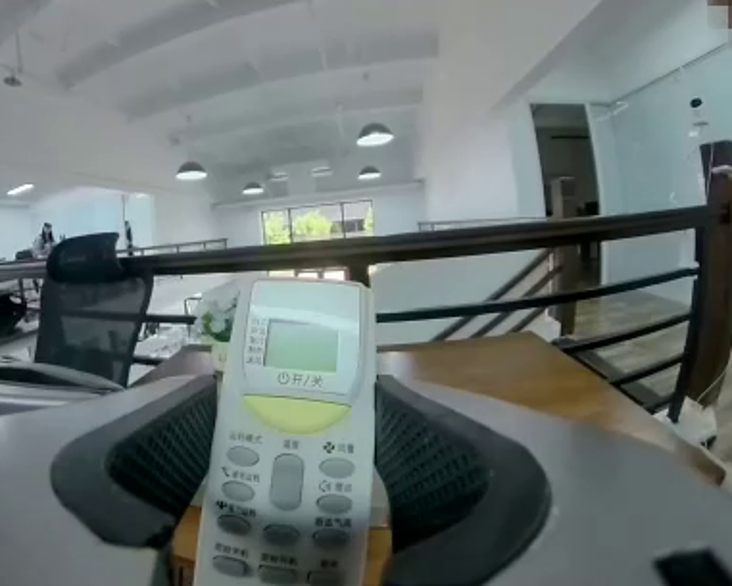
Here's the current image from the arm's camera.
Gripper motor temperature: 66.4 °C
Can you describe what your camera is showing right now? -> I see a white remote control with Chinese labels between my gripper's dark fingers, with a wooden surface, a dark railing and a bright white room with hanging lamps behind it.
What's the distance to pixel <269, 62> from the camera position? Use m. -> 2.99 metres
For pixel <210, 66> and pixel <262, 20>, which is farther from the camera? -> pixel <210, 66>
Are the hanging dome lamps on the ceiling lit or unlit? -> The hanging dome lamps look lit.
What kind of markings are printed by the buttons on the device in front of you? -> The buttons are labelled with Chinese characters, some with small icons beside them.
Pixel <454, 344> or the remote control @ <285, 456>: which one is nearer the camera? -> the remote control @ <285, 456>
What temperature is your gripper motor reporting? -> My gripper motor is reporting 66.4 °C.
